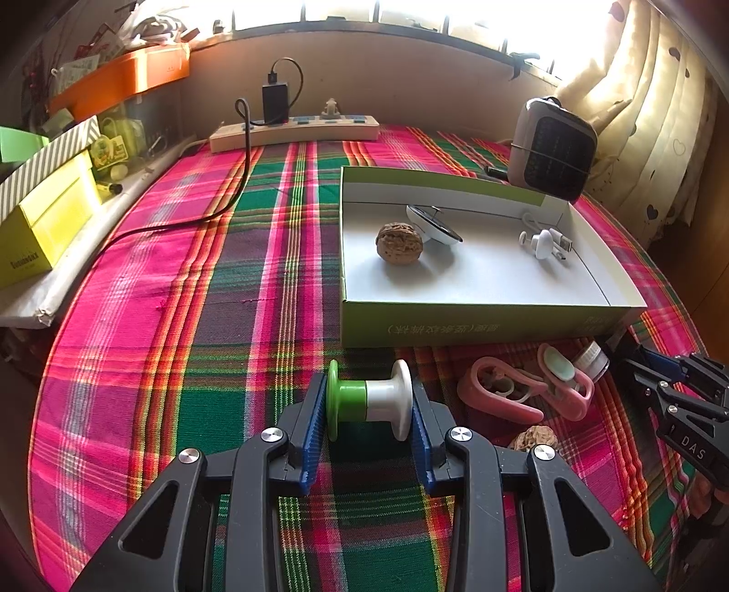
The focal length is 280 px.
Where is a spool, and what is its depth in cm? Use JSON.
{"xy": [350, 399], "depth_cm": 9.9}
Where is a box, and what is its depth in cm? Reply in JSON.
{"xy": [482, 288], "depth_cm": 17.7}
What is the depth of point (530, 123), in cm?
23.0
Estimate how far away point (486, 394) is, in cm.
11.3
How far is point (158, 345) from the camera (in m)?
0.132
